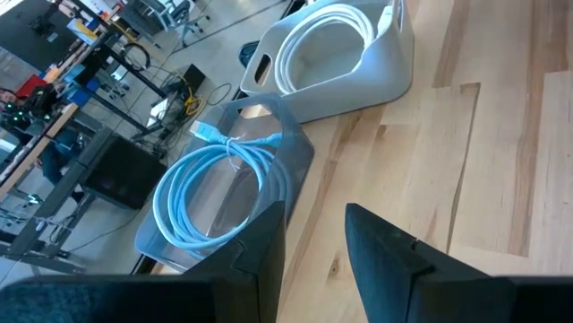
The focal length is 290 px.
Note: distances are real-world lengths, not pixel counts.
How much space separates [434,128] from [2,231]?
11.791 feet

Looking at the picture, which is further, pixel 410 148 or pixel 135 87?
pixel 135 87

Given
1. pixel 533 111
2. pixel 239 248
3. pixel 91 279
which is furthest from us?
pixel 533 111

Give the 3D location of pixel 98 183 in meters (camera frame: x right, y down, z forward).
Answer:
(-1.677, 0.161, 2.523)

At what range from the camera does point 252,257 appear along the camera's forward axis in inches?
2.56

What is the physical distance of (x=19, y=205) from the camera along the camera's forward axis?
8.638ft

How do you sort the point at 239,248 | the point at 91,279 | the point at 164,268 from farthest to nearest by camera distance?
the point at 164,268, the point at 239,248, the point at 91,279

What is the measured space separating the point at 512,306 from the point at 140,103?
14.066ft

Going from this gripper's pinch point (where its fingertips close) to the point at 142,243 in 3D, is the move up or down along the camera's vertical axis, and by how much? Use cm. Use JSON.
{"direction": "down", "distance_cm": 6.4}

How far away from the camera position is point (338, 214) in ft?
0.92

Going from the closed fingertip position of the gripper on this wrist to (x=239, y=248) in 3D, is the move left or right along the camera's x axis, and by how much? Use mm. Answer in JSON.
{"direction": "left", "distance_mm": 22}

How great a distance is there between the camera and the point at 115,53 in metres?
2.78

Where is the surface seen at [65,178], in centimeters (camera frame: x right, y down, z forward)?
(-189.3, 11.0, 243.2)

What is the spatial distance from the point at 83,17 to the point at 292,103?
3.08 m

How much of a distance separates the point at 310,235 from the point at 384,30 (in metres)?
0.21

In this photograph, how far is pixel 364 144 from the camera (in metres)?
0.31

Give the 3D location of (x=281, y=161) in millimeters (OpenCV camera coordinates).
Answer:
(-8, -3, 307)

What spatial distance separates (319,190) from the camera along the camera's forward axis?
310 millimetres

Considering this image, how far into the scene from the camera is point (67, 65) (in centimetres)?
252.1

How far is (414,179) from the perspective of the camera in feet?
0.83

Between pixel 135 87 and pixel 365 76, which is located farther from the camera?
pixel 135 87

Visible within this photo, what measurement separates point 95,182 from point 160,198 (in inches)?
105.57

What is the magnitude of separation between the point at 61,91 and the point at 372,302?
10.680 ft

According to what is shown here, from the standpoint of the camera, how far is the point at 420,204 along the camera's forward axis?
241mm

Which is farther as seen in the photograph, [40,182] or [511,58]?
[40,182]

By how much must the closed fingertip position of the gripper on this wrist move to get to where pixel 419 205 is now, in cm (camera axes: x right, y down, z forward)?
(9.8, 1.5, 13.1)

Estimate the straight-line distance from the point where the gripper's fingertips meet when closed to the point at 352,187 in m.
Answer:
0.19
